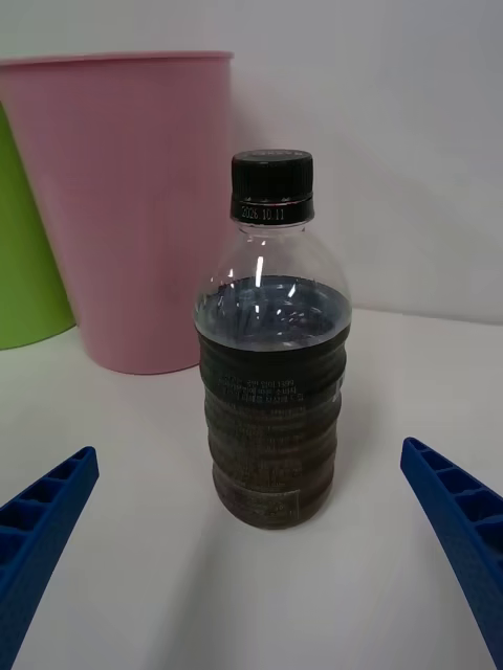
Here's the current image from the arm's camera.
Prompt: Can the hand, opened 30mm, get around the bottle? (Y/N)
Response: N

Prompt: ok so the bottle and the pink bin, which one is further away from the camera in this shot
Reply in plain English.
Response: The pink bin, by depth.

